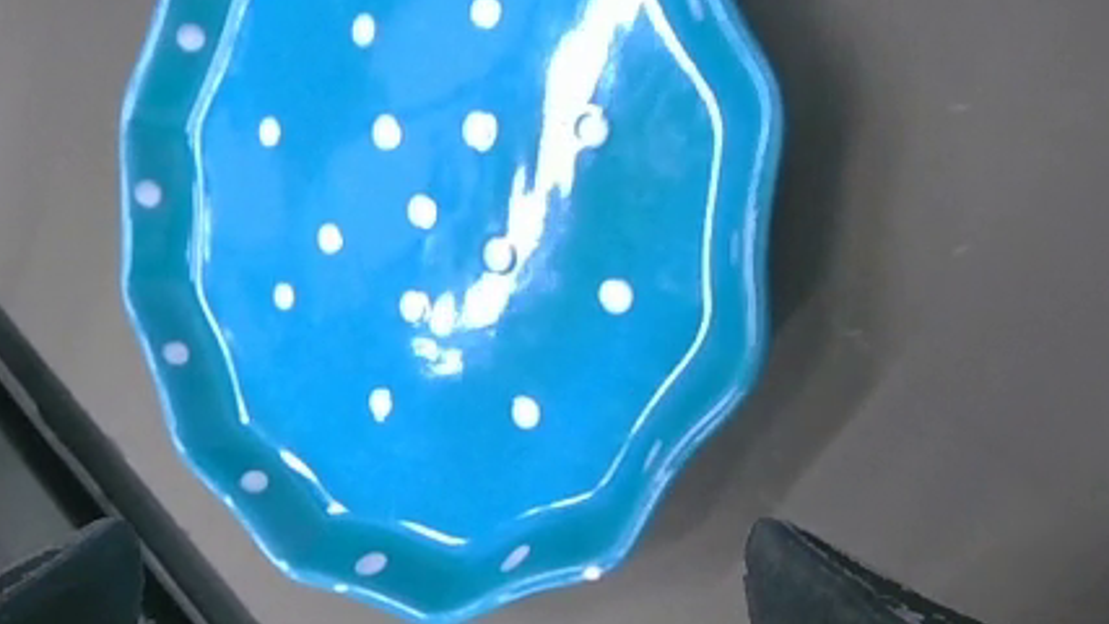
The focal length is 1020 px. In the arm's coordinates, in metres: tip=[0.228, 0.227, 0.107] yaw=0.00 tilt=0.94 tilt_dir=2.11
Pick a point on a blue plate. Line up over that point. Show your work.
Blue plate: at (453, 115)
Where the gripper would land: (650, 473)
Offset right in the picture ~ -0.058 m
Offset up in the picture ~ 0.079 m
Picture right, in the arm's axes = (cos(yaw), sin(yaw)) = (cos(0.00), sin(0.00)) = (1.000, 0.000)
Picture up, in the arm's axes = (-sin(yaw), cos(yaw)) = (0.000, 1.000)
Move = offset right * picture right + offset up * picture up = -0.058 * (1.000, 0.000) + 0.079 * (0.000, 1.000) = (-0.058, 0.079) m
Goal = tip + move = (0.228, 0.227) + (-0.058, 0.079) = (0.170, 0.306) m
Length of the move = sqrt((-0.058)**2 + 0.079**2) = 0.098 m
Lined up before the move (within 0.02 m)? 0.098 >= 0.02, so no
